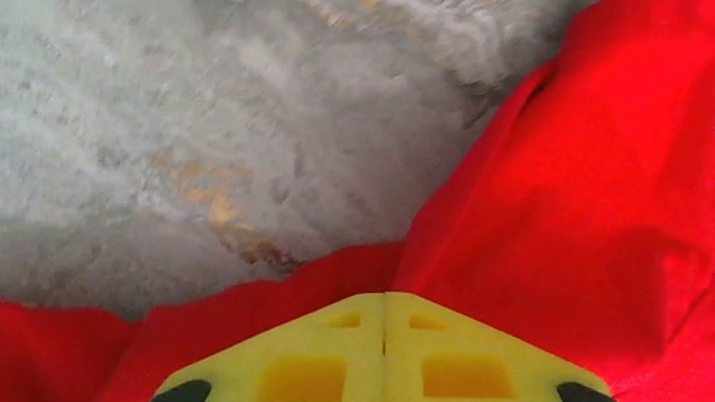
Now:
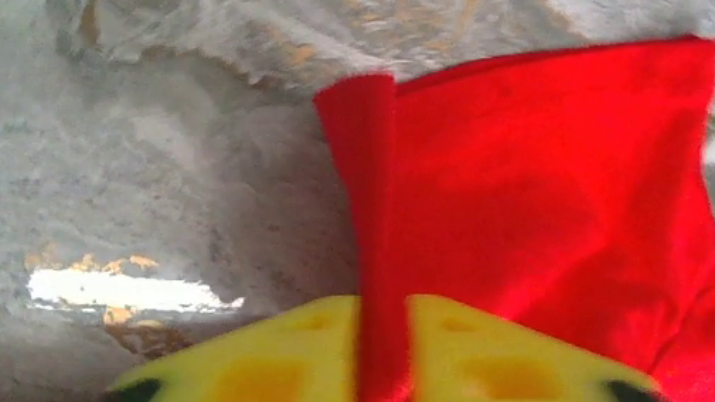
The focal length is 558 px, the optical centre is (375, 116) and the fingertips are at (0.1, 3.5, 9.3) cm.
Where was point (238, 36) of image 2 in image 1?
out of view
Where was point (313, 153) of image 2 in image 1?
[381, 87]
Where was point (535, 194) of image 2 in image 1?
[583, 146]
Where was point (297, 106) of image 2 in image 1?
[368, 44]
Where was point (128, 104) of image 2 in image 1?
[235, 34]
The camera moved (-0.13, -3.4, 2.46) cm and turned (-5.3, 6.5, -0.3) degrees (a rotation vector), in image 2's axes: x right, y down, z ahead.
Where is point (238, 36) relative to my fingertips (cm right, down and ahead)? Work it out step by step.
Match in image 1: out of view, so can't triangulate
Depth ≈ 12.7 cm
Right of the camera = (x − centre x) × depth / focal length = (238 − 375) × 12.7 / 558 = -3.1 cm
Down from the camera = (y − centre y) × depth / focal length = (36 − 116) × 12.7 / 558 = -1.8 cm
Offset = (right, down, depth) − fingertips = (-3.1, -1.8, 12.7) − (0.1, 3.5, 9.3) = (-3.2, -5.3, 3.4) cm
Would the fingertips close on that exact spot? no
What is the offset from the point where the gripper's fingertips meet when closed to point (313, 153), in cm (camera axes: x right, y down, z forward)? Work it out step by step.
Match in image 1: (381, 87)
Lens distortion: small
Without the rotation = (381, 87) rotated by (5.3, -6.5, 0.3) degrees = (318, 34)
Parallax in y = 34 − 153 = -119 px
Pixels from centre = 34 − 116 = -82 px
Depth = (focal length × move down − pixels from centre × move ahead) / parallax = (558 × (-3.4) − (-82) × 2.46) / (-119) = (-1897.2 − (-201.72)) / (-119) = -1695.48 / (-119) = 14.2 cm
Right of the camera = (x − centre x) × depth / focal length = (313 − 375) × 14.2 / 558 = -1.6 cm
Down from the camera = (y − centre y) × depth / focal length = (153 − 116) × 14.2 / 558 = 0.9 cm
Offset = (right, down, depth) − fingertips = (-1.6, 0.9, 14.2) − (0.1, 3.5, 9.3) = (-1.7, -2.6, 4.9) cm
Would the fingertips close on that exact spot? no
